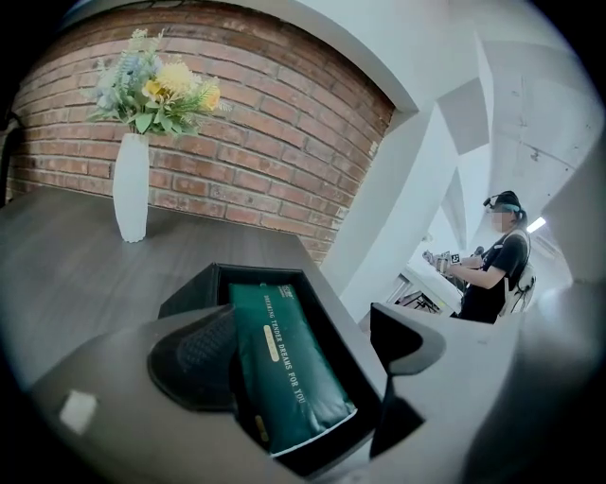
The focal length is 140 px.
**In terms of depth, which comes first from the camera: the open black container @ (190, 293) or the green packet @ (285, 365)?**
the green packet

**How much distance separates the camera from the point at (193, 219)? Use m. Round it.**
0.35 metres

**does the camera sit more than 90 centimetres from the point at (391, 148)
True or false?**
false

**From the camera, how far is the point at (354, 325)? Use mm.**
269 millimetres

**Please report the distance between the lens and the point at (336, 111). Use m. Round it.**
0.38 metres

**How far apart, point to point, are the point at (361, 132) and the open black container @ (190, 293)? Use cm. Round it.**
66 centimetres

